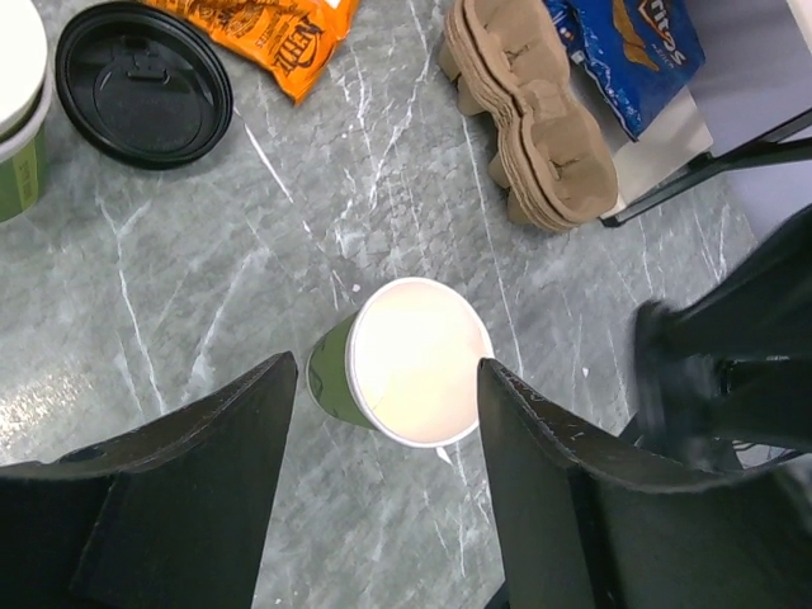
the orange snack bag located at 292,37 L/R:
left
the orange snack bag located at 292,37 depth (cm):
35.7
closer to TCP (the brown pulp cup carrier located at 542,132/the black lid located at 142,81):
black lid
